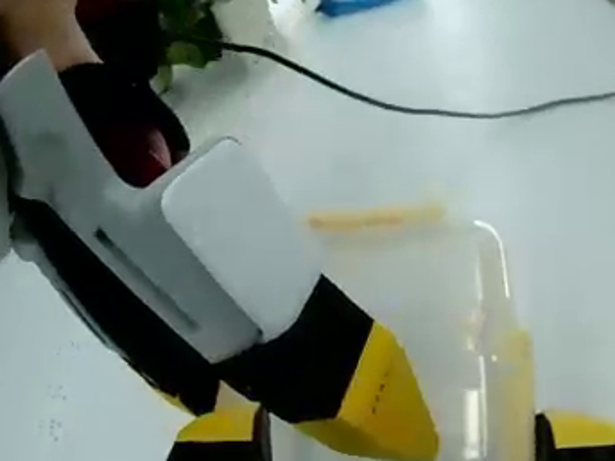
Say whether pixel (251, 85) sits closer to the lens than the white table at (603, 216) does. No.
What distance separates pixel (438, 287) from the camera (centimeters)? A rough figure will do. 21 cm.
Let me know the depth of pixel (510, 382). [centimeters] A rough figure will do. 16 cm.
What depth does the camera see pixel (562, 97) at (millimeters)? 254 mm.
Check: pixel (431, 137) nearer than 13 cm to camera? No.
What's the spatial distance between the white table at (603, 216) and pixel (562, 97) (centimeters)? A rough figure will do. 13 cm.
